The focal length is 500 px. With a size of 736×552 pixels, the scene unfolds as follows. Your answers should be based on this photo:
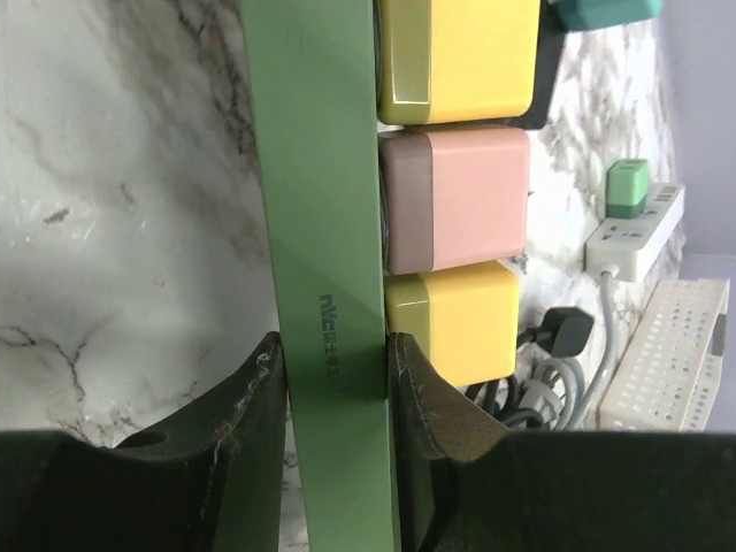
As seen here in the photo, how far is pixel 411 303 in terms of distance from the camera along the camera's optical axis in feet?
0.494

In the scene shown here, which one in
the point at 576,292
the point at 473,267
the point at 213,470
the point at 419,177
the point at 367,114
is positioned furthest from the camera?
the point at 576,292

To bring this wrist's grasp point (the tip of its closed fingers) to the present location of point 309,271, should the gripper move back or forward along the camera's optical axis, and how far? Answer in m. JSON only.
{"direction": "back", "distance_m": 0.024}

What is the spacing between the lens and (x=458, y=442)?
0.230 ft

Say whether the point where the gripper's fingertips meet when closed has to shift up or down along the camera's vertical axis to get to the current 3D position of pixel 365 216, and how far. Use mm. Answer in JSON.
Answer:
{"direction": "up", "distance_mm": 35}

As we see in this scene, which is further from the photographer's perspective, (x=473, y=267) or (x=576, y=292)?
(x=576, y=292)

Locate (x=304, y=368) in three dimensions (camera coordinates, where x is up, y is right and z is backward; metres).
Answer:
(-0.025, -0.017, -0.134)

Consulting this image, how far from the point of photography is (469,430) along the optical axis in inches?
3.02

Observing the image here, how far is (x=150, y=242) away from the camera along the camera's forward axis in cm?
15.3

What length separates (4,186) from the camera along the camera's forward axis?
0.123 m

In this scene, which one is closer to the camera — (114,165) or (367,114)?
(367,114)

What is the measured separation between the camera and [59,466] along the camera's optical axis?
0.039 m

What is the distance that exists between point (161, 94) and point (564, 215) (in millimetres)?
335

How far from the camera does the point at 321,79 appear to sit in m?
0.110

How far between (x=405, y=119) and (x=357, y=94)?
2.5cm

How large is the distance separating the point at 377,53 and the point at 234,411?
0.309 feet

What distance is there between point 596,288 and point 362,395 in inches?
16.81

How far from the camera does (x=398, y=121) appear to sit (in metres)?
0.135

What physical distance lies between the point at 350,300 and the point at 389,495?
0.230ft

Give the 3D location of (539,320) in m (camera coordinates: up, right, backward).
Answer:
(-0.036, 0.139, -0.401)

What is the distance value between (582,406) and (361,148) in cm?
34.1

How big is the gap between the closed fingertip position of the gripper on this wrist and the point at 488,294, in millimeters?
48

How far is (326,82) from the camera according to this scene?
11.1 cm

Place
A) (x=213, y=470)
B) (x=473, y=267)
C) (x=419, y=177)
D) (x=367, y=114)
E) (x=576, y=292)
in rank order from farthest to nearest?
(x=576, y=292), (x=473, y=267), (x=419, y=177), (x=367, y=114), (x=213, y=470)

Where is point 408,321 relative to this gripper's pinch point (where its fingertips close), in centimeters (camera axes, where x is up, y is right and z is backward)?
(0.7, 2.0, -0.4)

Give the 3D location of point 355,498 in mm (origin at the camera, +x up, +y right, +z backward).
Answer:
(-70, -4, -155)

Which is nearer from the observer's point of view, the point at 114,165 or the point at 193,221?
the point at 114,165
